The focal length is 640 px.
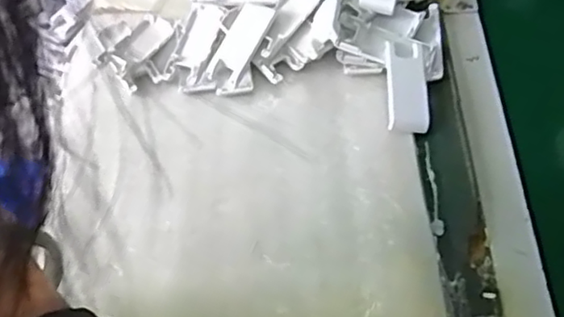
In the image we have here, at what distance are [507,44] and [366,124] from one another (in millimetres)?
219

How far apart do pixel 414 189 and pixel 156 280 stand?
249 millimetres

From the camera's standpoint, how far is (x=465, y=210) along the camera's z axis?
22.83 inches

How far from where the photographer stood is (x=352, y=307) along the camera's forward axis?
0.528 meters

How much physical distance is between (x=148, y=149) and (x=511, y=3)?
46.0 centimetres

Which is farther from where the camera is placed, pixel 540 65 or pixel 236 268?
pixel 540 65

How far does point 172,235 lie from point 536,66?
0.441 m

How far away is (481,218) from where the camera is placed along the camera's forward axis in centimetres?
57.4

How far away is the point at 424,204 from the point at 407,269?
2.67 inches

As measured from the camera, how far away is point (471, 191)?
1.929ft

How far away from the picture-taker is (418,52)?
2.165 feet

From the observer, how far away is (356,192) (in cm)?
59.4

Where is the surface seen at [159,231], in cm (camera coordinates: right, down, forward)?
(-11.5, 6.8, 59.4)

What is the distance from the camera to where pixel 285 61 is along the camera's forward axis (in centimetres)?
68.1

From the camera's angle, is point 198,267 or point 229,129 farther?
point 229,129

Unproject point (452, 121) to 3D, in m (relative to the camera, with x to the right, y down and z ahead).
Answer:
(0.168, -0.037, 0.631)

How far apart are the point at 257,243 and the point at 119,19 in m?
0.322

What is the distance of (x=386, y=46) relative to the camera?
2.175 ft

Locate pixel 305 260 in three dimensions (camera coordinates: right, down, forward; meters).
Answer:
(0.020, 0.089, 0.556)

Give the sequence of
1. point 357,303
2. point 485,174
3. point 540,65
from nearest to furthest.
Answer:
point 357,303 < point 485,174 < point 540,65

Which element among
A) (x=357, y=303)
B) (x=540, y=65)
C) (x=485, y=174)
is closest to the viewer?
(x=357, y=303)

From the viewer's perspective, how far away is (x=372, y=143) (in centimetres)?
62.5

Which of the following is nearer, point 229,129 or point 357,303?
point 357,303
